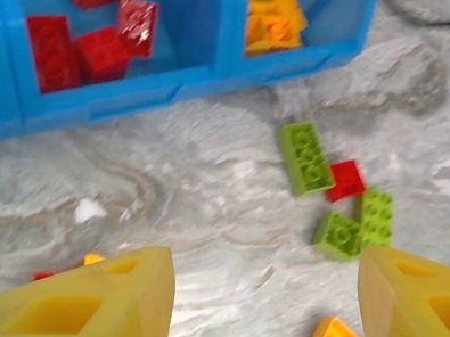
So in this shot, is the small red brick seen at x=348, y=180 right or left of the blue bin seen at x=180, y=74?
right

If the robot picked up the green brick seen at x=304, y=157, would it need to carry it left or right to reach the blue bin seen at x=180, y=74?
left

Moving forward 20 cm, would the gripper's fingertips stop short of the small red brick seen at x=348, y=180?
Yep

Up or down: where is the blue bin seen at x=180, y=74 in the image relative to the green brick seen at x=304, y=157?
up

In image coordinates, must the blue bin seen at x=180, y=74 move up or down to reach the small red brick seen at x=348, y=180?
down

